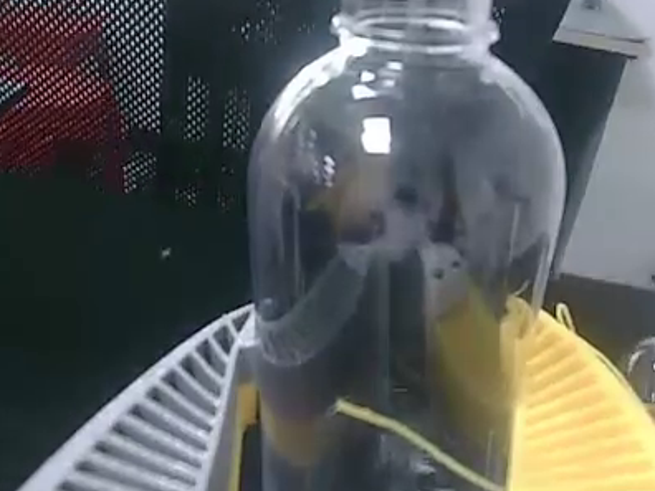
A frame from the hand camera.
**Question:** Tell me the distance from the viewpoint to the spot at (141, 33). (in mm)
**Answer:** About 409 mm.

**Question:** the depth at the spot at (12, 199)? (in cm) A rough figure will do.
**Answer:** About 46 cm.

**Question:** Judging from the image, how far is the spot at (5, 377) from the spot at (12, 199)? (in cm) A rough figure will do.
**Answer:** About 16 cm.

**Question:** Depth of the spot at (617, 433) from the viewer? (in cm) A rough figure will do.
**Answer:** About 9 cm.

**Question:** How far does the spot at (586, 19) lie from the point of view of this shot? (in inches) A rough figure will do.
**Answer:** About 60 in.

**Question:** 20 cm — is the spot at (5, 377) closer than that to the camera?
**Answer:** No.

